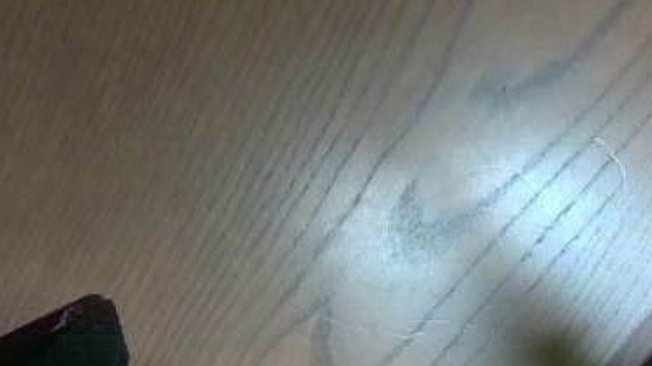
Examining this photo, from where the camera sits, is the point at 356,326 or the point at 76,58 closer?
the point at 76,58

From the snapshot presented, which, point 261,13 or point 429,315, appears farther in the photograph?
point 429,315

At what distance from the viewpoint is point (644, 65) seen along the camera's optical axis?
0.787 ft

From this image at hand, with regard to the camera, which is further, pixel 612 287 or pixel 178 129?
pixel 612 287

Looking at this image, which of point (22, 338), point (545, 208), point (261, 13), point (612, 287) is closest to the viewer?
point (22, 338)

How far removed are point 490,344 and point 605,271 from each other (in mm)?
70

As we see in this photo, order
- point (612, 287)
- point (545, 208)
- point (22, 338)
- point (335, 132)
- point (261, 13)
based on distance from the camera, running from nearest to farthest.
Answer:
point (22, 338) → point (261, 13) → point (335, 132) → point (545, 208) → point (612, 287)

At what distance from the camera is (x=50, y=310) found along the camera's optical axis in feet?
0.862

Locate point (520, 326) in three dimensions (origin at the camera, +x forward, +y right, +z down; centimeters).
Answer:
(29.2, 10.1, 7.4)

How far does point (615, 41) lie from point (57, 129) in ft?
0.765

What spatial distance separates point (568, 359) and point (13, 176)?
0.919 feet

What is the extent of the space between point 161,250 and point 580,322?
213 mm

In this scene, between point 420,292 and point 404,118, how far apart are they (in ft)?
0.292

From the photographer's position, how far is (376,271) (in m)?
0.270

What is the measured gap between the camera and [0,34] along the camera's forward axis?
0.707 ft

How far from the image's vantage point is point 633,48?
23.6 centimetres

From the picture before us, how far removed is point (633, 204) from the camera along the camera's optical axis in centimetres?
26.9

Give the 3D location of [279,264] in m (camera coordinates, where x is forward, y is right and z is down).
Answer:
(0.264, -0.020, 0.036)

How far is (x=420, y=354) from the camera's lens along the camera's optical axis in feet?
0.959

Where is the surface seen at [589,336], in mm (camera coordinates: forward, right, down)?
(299, 142, 83)

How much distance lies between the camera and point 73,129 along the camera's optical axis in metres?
0.232

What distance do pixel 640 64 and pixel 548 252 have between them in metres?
0.099

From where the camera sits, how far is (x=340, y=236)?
26.1cm
